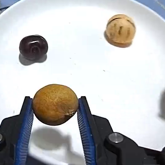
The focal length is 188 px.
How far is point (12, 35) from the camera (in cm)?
23.5
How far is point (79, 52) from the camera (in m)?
0.233
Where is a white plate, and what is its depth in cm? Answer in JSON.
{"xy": [155, 26], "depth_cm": 24.4}
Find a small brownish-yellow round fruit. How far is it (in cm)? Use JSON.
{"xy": [54, 105], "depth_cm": 10.8}
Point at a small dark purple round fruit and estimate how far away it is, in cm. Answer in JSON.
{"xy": [33, 47], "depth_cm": 20.6}
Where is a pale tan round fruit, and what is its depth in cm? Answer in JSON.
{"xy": [120, 30], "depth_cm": 22.6}
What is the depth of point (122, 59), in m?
0.226
